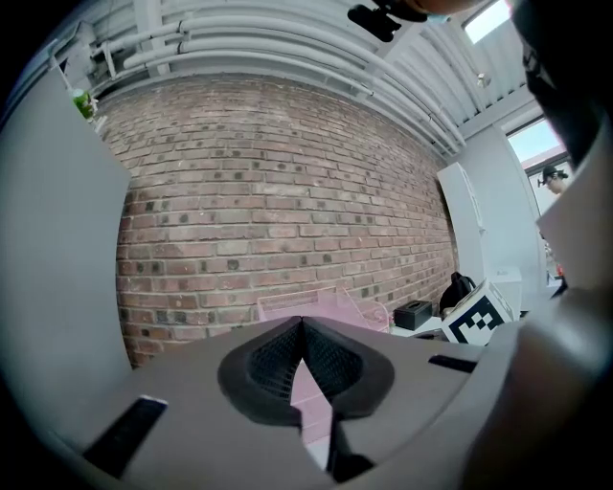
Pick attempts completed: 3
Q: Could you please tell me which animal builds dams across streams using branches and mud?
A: The beaver.
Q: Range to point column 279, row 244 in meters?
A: 0.537 meters
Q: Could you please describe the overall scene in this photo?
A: A gripper with black, textured fingers points toward a brick wall, with a pink wire-sided item in front of it. To the right are a black box, a white cube with a black-and-white pattern and a window. White pipes run along the top of the wall below a pale ceiling.
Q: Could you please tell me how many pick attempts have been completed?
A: 3 attempts.
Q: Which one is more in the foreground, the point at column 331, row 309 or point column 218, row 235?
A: point column 218, row 235
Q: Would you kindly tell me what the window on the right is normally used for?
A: A window is normally used to let daylight into a room and to see outside.
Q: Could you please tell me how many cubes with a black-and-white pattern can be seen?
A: One cube.
